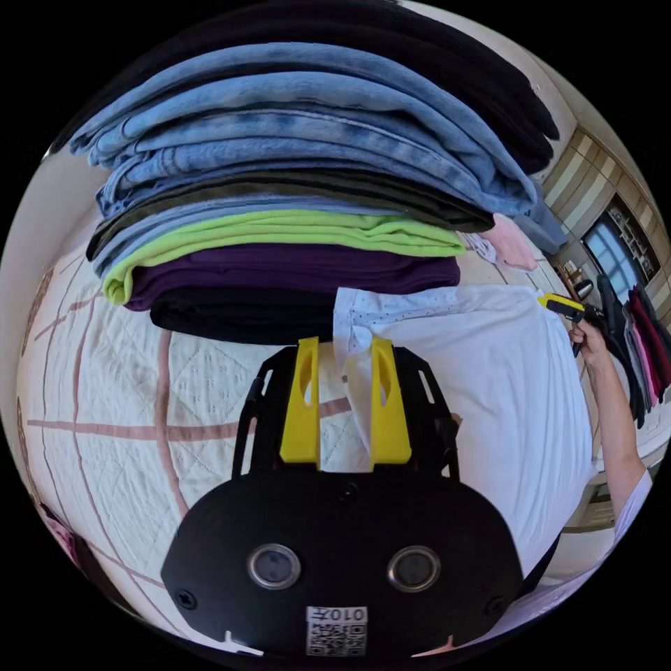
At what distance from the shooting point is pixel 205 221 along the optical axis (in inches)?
4.01

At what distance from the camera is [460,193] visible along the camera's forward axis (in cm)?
9.7

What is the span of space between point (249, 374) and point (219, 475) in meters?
0.09

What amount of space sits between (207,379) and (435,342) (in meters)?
0.23

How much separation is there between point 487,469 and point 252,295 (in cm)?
28.2

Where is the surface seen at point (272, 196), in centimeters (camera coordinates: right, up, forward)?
(-4.4, 9.8, 10.7)

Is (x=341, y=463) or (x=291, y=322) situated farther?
(x=291, y=322)

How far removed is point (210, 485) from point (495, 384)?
11.84 inches

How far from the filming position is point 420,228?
14.2 cm

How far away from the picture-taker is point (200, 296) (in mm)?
136

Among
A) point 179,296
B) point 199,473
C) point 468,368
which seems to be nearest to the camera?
point 199,473

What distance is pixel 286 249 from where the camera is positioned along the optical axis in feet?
0.44

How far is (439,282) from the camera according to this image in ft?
0.61

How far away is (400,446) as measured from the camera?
0.06m

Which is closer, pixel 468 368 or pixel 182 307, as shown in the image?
pixel 182 307

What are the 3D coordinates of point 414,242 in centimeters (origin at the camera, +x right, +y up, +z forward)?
(6.6, 8.6, 15.1)

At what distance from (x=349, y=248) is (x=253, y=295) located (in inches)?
3.43

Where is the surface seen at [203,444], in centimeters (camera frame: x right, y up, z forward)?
(-10.8, -8.2, 12.1)

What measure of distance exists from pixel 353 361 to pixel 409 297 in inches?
3.44

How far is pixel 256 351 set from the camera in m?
0.17

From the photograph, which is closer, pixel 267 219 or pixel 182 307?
pixel 267 219

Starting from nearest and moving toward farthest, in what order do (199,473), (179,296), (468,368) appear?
(199,473)
(179,296)
(468,368)

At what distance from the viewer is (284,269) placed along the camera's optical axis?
144 mm
